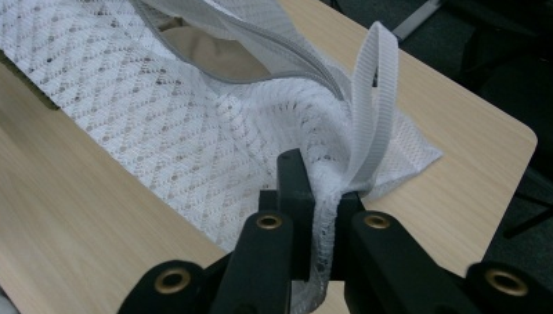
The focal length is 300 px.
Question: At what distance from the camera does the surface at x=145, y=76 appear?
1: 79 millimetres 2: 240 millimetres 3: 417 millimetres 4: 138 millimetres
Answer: 4

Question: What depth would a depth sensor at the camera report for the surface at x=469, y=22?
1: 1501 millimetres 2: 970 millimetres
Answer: 1

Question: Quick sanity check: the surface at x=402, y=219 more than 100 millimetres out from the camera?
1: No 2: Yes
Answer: 2

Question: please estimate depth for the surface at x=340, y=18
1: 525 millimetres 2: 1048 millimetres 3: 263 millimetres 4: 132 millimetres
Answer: 1

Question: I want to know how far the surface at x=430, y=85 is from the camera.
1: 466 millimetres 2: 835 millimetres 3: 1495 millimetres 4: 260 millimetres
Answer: 1

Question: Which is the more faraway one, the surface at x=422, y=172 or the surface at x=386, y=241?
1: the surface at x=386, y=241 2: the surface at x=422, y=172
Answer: 2

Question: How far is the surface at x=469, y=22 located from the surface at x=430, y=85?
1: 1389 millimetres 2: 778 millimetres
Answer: 1

